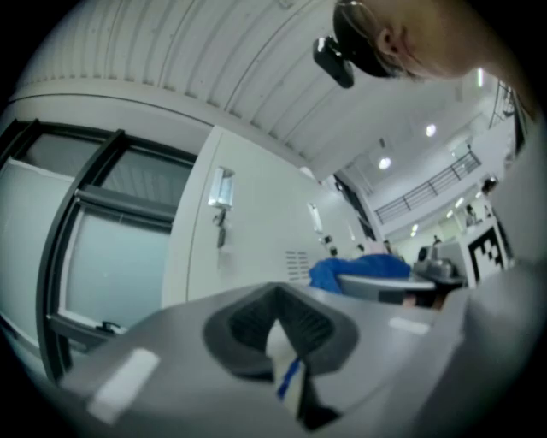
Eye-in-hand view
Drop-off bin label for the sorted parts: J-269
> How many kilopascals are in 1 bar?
1 bar is 100 kilopascals.
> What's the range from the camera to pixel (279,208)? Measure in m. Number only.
0.32
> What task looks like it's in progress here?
The gripper seems to be holding a small white and blue item, but the exact task isn't clear.
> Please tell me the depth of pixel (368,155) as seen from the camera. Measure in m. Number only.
3.99
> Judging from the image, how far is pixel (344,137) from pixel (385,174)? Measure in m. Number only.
5.68
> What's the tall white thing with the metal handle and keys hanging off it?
It looks like a white metal cabinet with a key in its lock.
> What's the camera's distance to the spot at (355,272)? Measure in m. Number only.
0.13
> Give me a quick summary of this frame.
A fisheye wrist view of an indoor workspace with a dark gripper in front, a white cabinet, black-framed glass panels, and a person leaning in at the top right.
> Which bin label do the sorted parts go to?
The sorted parts go to bin J-269.
